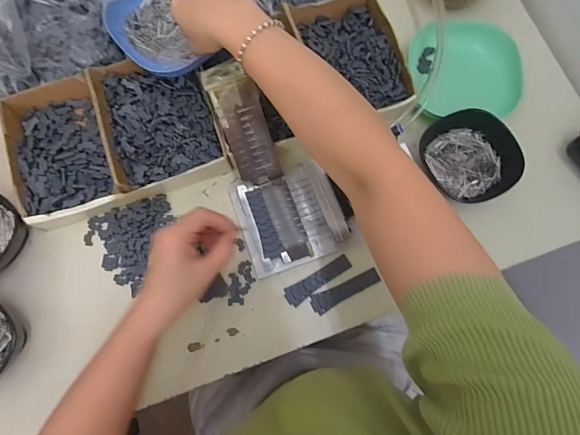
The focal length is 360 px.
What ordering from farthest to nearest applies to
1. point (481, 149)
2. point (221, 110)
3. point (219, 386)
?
1. point (219, 386)
2. point (481, 149)
3. point (221, 110)

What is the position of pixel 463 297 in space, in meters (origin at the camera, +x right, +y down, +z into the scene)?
(0.119, 0.055, 0.247)

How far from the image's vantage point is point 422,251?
0.26 metres

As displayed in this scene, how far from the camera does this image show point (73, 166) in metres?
0.44

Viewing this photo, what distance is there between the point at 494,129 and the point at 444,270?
0.839ft

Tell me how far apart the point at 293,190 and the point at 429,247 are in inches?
8.27

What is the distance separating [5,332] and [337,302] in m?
0.36

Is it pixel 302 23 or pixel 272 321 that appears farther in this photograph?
pixel 302 23

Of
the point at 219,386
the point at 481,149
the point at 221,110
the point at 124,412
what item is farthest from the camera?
the point at 219,386

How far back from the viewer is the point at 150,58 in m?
0.44

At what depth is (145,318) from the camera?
0.32 meters

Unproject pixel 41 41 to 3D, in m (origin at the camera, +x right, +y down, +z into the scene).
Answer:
(-0.306, -0.216, 0.440)

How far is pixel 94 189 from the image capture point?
421mm

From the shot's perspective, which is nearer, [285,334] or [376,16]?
[285,334]

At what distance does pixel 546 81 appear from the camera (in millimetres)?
472

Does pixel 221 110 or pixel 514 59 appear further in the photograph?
pixel 514 59

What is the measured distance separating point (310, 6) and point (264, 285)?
0.36 meters

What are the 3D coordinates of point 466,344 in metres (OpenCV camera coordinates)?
(0.115, 0.083, 0.233)

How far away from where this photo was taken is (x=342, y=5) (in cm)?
47.2

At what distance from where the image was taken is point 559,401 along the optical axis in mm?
204

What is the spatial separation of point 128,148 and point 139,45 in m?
0.13

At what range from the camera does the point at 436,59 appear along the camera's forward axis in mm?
435

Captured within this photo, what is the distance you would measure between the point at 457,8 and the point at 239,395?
62.8 centimetres
